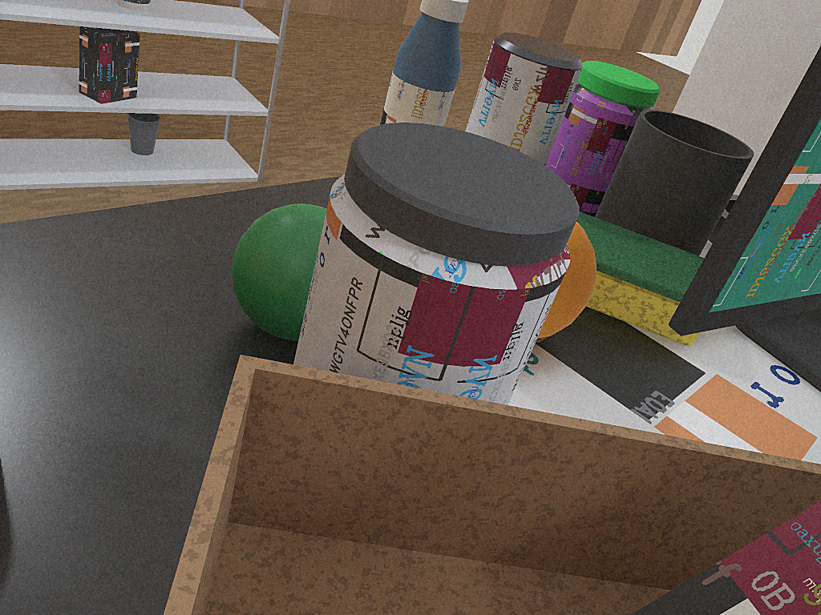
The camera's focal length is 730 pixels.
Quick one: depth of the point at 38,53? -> approx. 221.5cm
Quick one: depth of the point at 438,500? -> approx. 25.7cm
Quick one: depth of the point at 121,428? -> approx. 28.8cm
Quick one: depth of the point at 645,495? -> approx. 25.7cm
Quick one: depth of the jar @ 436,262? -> approx. 22.4cm
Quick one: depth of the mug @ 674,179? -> approx. 49.0cm
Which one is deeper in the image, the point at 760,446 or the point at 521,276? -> the point at 760,446
